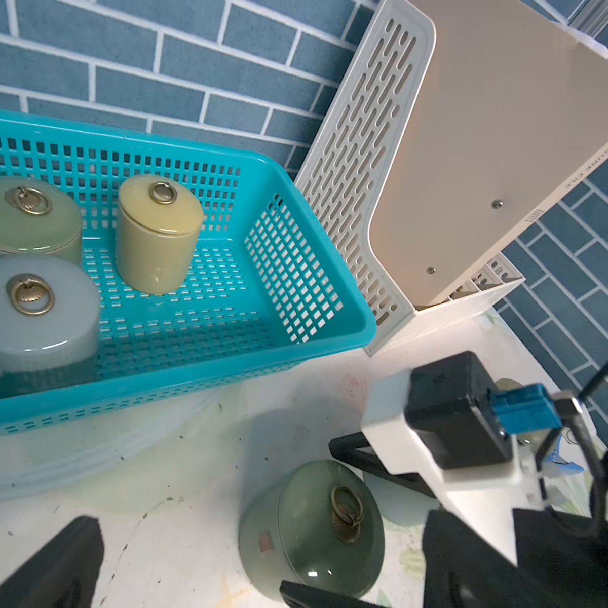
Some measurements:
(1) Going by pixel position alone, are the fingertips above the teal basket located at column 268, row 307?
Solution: no
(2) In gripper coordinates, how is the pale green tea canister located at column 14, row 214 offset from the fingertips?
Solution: left: 18.1 cm, then up: 4.4 cm, then forward: 19.5 cm
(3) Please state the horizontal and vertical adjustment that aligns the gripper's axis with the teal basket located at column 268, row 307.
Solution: right: 0.8 cm, then down: 8.6 cm
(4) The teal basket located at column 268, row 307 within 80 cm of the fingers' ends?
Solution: yes
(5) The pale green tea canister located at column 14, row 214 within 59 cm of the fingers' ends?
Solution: yes
